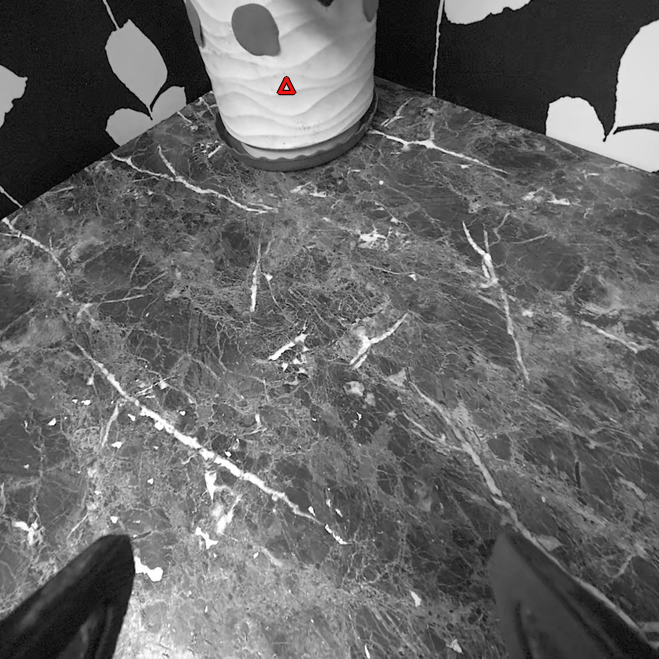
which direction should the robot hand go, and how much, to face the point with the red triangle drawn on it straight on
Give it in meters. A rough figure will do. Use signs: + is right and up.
[-0.02, 0.13]
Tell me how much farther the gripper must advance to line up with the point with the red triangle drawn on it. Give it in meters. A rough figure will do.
0.37
